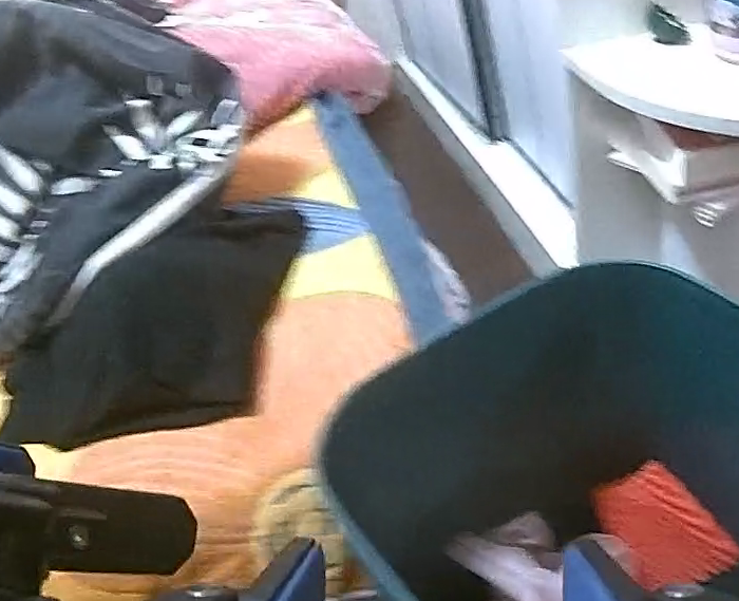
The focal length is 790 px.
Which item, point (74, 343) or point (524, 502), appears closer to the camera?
point (524, 502)

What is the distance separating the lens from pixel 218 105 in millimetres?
624

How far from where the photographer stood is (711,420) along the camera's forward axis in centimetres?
40.5

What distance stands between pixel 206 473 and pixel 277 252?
0.619ft

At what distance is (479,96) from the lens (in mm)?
1244

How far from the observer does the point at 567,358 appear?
1.433ft

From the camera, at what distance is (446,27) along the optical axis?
1.303 metres

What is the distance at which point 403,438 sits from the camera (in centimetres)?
40.1

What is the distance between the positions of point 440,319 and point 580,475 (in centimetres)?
14.2

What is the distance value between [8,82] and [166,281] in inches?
9.94

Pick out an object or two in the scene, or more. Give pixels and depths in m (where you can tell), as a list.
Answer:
- pink trash [525, 584]: 0.426 m
- pink blanket [272, 24]

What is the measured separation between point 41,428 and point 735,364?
0.448 m

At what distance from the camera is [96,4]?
635 millimetres

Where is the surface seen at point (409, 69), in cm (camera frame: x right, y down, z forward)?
(8.0, -51.2, 166.9)

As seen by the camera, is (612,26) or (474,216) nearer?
(612,26)

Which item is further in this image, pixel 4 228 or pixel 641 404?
pixel 4 228

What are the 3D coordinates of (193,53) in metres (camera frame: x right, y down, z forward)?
(-0.151, -0.209, 0.626)

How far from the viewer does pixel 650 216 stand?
2.710 feet
